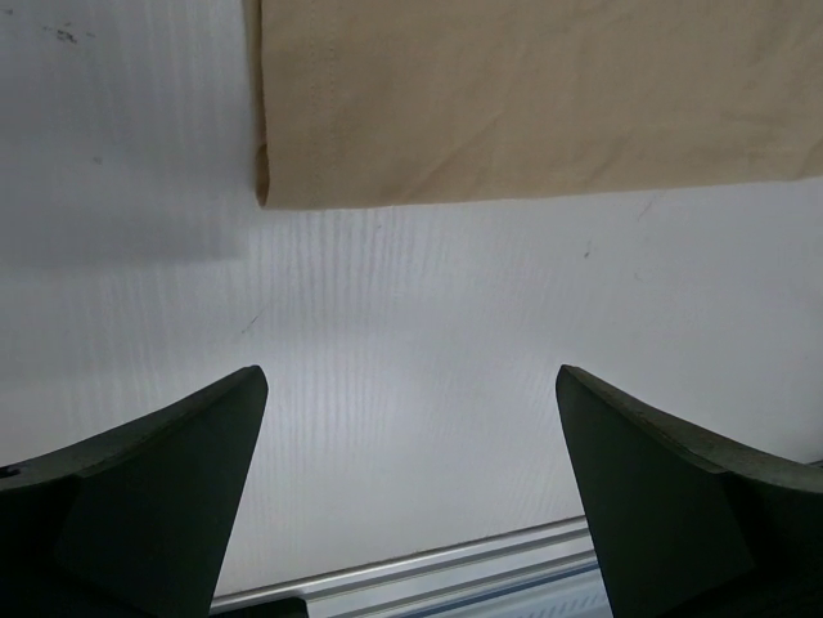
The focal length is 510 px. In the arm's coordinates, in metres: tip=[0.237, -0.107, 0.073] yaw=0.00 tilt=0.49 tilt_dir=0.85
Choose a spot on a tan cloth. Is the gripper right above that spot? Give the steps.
Tan cloth: at (401, 102)
Going straight down, the gripper lands at: (356, 283)
Error right in the picture ≈ 0.019 m
Error up in the picture ≈ 0.067 m
Picture right, in the arm's axes = (cos(yaw), sin(yaw)) = (cos(0.00), sin(0.00)) = (1.000, 0.000)
Picture up, in the arm's axes = (-sin(yaw), cos(yaw)) = (0.000, 1.000)
Move = error right · picture right + error up · picture up = 0.019 · (1.000, 0.000) + 0.067 · (0.000, 1.000) = (0.019, 0.067) m
Goal = tip + move = (0.237, -0.107) + (0.019, 0.067) = (0.256, -0.040) m
Distance to move = √(0.019² + 0.067²) = 0.070 m
Lined up (within 0.02 m)? 0.070 ≥ 0.02, so no
